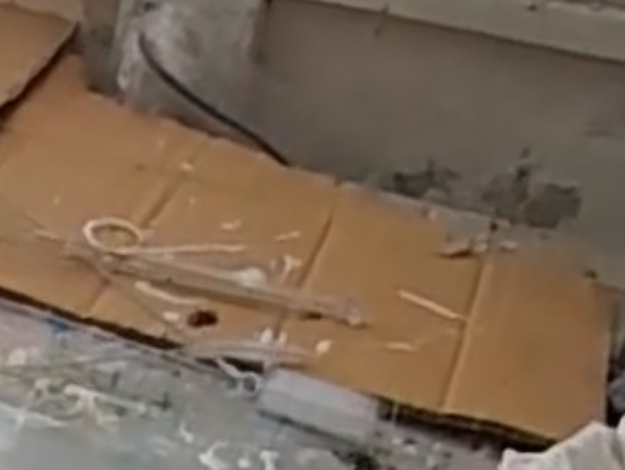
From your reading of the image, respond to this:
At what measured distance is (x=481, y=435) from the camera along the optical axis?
58.2cm

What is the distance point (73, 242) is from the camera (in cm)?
64.6

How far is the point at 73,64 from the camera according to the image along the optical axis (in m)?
0.809

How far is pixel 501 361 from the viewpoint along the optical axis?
0.648m

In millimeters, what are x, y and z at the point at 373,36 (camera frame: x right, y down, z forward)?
(33, -113, 803)

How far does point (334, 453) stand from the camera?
567 mm

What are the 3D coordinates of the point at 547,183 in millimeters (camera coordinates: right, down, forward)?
(131, -29, 826)

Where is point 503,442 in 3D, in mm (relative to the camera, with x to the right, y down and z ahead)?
(75, 84, 575)

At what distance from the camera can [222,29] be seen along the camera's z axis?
2.673 ft

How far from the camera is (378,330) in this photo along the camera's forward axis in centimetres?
63.1

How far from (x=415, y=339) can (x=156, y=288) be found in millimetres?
118

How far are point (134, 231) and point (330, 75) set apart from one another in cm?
20.0

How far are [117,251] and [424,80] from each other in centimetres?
24.4

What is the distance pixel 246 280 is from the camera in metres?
0.640

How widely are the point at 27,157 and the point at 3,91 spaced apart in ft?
0.173

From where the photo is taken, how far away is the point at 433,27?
2.605ft
